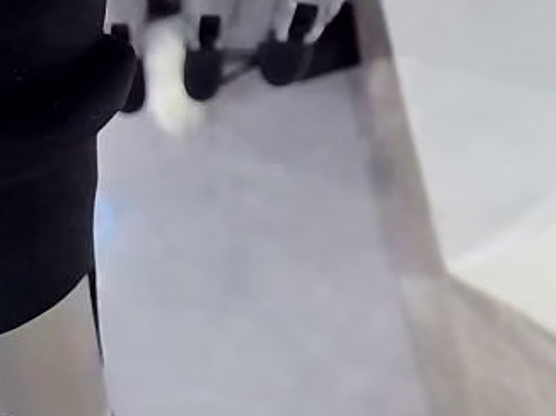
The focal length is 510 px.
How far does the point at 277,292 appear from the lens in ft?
1.49

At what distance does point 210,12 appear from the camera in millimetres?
155

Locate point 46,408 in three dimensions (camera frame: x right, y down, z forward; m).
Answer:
(-0.036, 0.031, 0.078)

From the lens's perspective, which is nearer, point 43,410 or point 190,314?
point 43,410

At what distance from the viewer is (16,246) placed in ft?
0.20

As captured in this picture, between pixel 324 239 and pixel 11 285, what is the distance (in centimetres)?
39.2

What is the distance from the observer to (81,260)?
0.07 metres

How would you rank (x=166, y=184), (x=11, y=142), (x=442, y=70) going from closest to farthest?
(x=11, y=142) < (x=442, y=70) < (x=166, y=184)

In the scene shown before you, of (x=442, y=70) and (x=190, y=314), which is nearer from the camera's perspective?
(x=442, y=70)

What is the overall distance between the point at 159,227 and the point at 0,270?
1.242ft

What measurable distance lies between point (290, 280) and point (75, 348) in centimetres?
37.9

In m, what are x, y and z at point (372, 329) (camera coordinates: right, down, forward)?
(0.074, 0.099, 0.466)

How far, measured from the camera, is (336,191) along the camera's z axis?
0.44 metres

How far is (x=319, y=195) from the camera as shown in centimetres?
44.1

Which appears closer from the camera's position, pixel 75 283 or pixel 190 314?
pixel 75 283

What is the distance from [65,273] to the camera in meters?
0.07

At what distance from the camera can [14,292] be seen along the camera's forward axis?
64 mm

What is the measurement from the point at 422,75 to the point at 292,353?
0.26m

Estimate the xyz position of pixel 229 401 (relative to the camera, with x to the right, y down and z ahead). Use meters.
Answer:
(-0.044, 0.167, 0.468)

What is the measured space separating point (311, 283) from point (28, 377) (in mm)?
389

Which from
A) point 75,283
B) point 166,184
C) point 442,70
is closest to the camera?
point 75,283

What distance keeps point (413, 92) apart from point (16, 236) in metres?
0.29

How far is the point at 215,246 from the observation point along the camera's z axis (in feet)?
1.45
